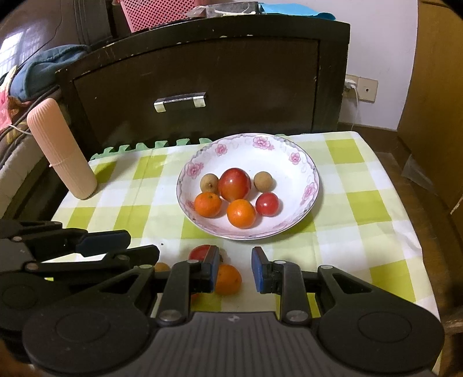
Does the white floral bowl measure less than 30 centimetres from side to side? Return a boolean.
True
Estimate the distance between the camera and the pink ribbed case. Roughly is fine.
Around 25 centimetres.
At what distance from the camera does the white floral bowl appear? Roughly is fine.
Around 26 centimetres.
